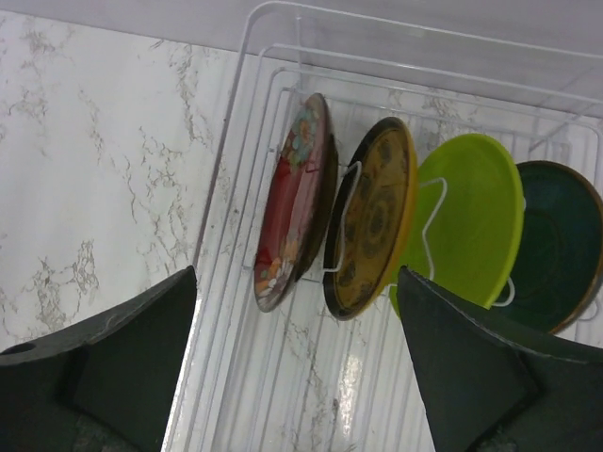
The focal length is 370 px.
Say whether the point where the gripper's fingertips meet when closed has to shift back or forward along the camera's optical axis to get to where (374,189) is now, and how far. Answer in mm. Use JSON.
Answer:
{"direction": "forward", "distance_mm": 113}

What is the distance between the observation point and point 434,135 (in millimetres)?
360

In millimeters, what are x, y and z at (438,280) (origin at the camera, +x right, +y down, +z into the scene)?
(99, 38, 263)

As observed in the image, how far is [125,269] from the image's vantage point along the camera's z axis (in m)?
0.35

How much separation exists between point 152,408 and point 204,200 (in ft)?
0.89

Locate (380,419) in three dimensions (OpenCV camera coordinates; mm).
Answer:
(73, 174, 331)

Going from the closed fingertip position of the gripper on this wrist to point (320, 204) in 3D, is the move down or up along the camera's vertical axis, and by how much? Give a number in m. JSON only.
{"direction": "up", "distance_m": 0.033}

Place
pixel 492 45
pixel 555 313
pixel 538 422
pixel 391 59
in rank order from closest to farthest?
pixel 538 422, pixel 555 313, pixel 492 45, pixel 391 59

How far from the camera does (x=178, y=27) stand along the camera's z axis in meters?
0.36

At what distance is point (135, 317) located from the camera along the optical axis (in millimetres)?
96

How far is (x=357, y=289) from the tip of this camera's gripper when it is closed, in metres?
0.10

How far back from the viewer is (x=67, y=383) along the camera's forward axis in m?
0.07

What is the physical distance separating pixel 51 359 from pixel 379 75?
1.214 ft

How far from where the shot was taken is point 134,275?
0.35m

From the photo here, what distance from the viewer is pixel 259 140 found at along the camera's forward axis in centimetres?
36.5

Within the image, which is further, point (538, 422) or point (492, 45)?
point (492, 45)

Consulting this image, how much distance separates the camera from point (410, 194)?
20.3 centimetres

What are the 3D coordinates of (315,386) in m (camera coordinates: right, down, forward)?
(0.014, 0.146, 0.336)

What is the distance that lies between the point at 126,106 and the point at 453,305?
378mm

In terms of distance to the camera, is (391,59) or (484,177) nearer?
(484,177)

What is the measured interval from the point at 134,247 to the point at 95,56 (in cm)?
20.6

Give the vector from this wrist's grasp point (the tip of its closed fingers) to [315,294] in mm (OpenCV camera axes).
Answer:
(16, 42, 197)

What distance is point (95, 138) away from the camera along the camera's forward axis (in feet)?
1.22

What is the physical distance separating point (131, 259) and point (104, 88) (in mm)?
179

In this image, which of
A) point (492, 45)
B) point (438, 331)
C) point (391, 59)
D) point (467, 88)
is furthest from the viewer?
point (467, 88)

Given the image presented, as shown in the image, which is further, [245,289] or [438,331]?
[245,289]

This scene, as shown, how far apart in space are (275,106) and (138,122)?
0.14 metres
